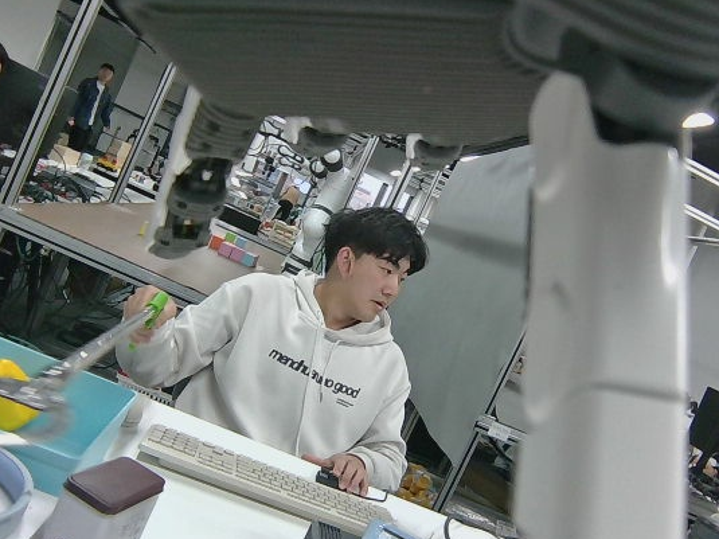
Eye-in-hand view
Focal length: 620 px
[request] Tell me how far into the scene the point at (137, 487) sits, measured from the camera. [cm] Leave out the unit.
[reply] 60.7
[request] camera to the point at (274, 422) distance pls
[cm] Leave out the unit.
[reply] 138.0
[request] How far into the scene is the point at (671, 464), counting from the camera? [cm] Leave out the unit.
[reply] 6.7
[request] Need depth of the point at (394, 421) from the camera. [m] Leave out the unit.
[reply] 1.459
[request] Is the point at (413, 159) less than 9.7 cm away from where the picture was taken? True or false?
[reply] False
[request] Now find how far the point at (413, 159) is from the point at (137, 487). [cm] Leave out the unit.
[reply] 54.9
